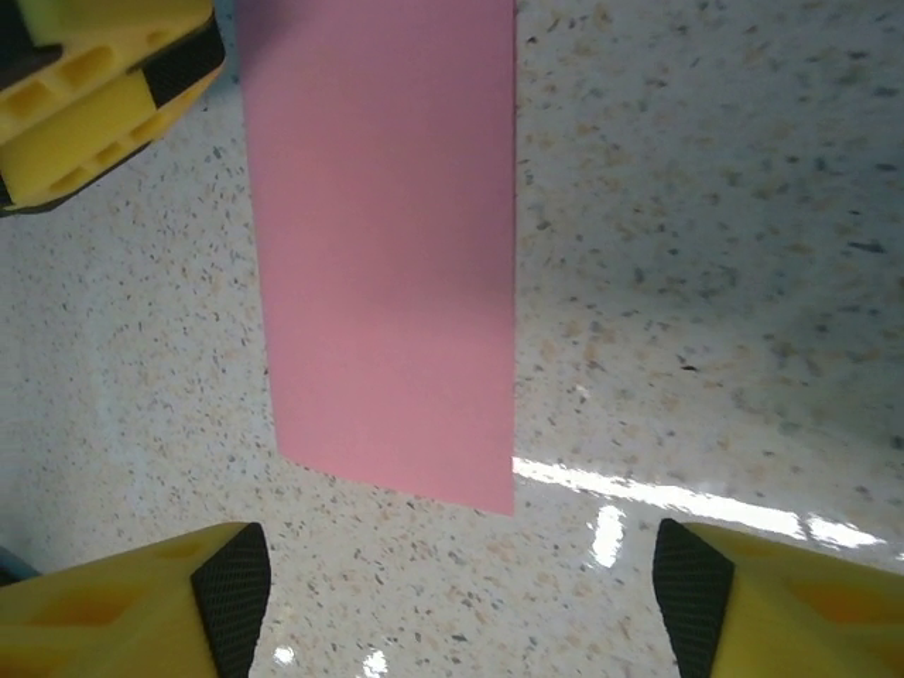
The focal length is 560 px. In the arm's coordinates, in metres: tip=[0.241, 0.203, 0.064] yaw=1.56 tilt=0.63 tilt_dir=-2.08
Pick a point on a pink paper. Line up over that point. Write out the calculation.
Pink paper: at (382, 102)
Where the gripper would land: (583, 446)
Gap right in the image ~ -0.060 m
Gap up in the image ~ 0.090 m
Image right, in the arm's axes = (cos(yaw), sin(yaw)) = (cos(1.56), sin(1.56)) = (0.011, 1.000)
Image up, in the arm's axes = (-sin(yaw), cos(yaw)) = (-1.000, 0.011)
Move = gap right * image right + gap up * image up = -0.060 * (0.011, 1.000) + 0.090 * (-1.000, 0.011) = (-0.091, -0.059) m
Goal = tip + move = (0.241, 0.203) + (-0.091, -0.059) = (0.150, 0.144) m
Distance to move = sqrt((-0.091)**2 + (-0.059)**2) = 0.108 m
Lined up to begin with (within 0.02 m)? 0.108 >= 0.02, so no
